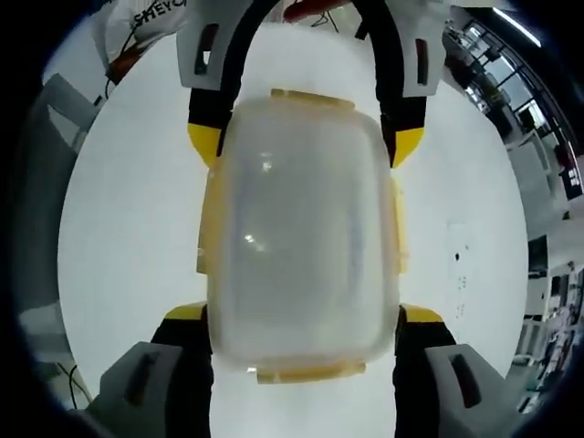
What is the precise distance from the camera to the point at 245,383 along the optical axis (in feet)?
0.435

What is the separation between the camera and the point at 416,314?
80 millimetres

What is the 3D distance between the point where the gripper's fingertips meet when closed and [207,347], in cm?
8.1

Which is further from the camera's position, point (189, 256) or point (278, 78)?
point (278, 78)

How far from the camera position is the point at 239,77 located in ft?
0.242

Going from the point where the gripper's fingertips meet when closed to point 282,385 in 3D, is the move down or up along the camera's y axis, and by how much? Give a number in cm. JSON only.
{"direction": "down", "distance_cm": 10.3}

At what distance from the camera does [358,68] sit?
9.76 inches

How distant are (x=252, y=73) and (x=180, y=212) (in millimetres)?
208

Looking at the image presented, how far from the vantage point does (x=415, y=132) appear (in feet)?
0.304

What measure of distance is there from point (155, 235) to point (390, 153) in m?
0.208

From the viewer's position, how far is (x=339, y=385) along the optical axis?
146 mm

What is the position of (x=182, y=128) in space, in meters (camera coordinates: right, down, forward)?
(-0.130, -0.106, 0.171)

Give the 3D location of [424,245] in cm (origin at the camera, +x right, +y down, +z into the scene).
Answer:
(15.1, 2.7, 19.6)

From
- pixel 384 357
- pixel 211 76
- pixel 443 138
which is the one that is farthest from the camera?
pixel 443 138

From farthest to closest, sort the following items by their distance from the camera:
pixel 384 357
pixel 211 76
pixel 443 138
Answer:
pixel 443 138 → pixel 384 357 → pixel 211 76

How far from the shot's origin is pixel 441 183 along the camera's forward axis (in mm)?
223

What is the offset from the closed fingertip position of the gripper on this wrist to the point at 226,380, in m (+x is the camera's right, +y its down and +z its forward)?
(-0.081, 0.098, 0.002)

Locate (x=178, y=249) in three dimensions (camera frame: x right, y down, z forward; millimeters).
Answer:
(-109, 25, 149)

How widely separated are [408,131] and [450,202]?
0.205m

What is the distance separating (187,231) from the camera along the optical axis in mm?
154

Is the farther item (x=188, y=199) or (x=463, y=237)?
(x=463, y=237)

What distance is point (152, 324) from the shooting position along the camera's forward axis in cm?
12.8

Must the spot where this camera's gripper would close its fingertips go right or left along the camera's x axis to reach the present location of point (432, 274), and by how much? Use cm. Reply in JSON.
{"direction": "right", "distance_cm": 15.4}

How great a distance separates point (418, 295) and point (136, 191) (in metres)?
0.333

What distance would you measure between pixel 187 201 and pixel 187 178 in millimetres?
23

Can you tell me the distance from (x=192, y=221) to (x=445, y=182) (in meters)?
0.331

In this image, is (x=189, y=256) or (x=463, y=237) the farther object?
(x=463, y=237)
